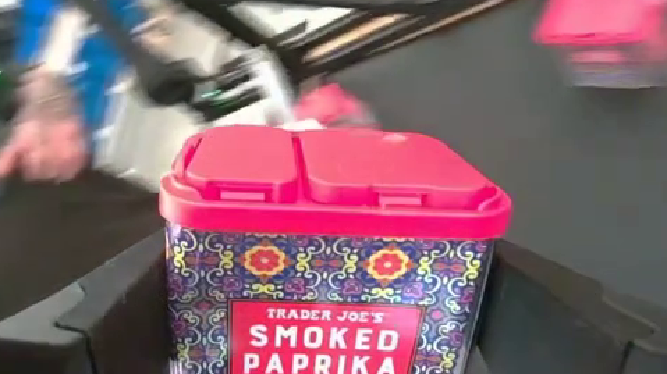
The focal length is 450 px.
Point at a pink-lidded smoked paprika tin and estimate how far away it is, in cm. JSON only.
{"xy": [332, 264], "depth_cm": 8.1}
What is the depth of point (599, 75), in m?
0.380
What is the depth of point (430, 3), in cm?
52.7
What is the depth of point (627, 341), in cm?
6.0
